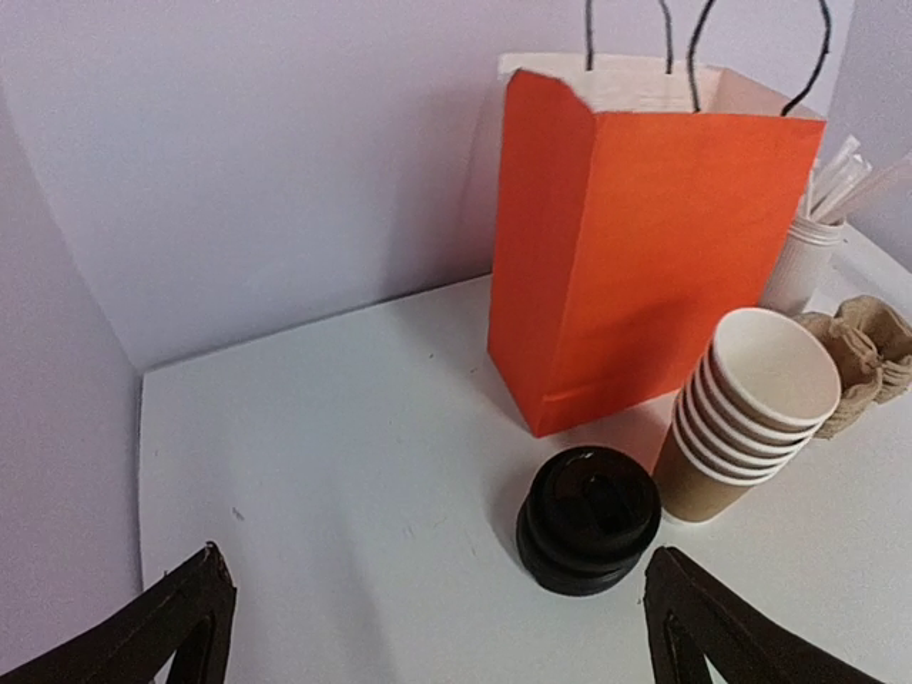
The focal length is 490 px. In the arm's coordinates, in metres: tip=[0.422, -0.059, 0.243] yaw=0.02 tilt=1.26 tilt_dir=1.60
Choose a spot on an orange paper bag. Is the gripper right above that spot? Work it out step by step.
Orange paper bag: pixel (641, 242)
Where the gripper would land: below the picture
Error right in the picture ≈ 0.116 m
Error up in the picture ≈ 0.199 m
Picture right, in the arm's axes = (cos(yaw), sin(yaw)) = (cos(0.02), sin(0.02)) = (1.000, 0.020)
Picture up, in the arm's axes = (-sin(yaw), cos(yaw)) = (-0.020, 1.000)
Move = error right × picture right + error up × picture up = 0.116 × (1.000, 0.020) + 0.199 × (-0.020, 1.000) = (0.112, 0.201) m
New position = tip + move = (0.422, -0.059) + (0.112, 0.201) = (0.534, 0.142) m
Distance to move = √(0.112² + 0.201²) = 0.230 m
Lined up (within 0.02 m)? 0.230 ≥ 0.02, so no
